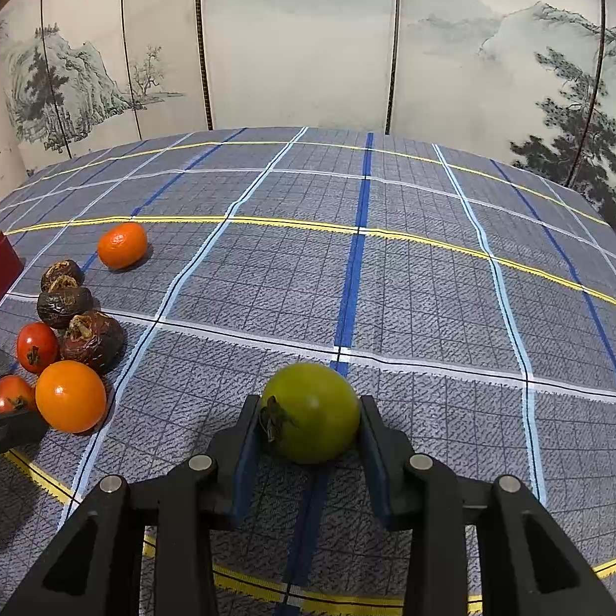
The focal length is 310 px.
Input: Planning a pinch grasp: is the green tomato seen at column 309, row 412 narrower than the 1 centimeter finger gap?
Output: no
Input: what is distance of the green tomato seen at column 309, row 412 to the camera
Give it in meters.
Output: 0.094
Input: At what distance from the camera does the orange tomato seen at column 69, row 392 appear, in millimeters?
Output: 102
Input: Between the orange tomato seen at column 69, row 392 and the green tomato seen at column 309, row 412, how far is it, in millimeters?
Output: 106
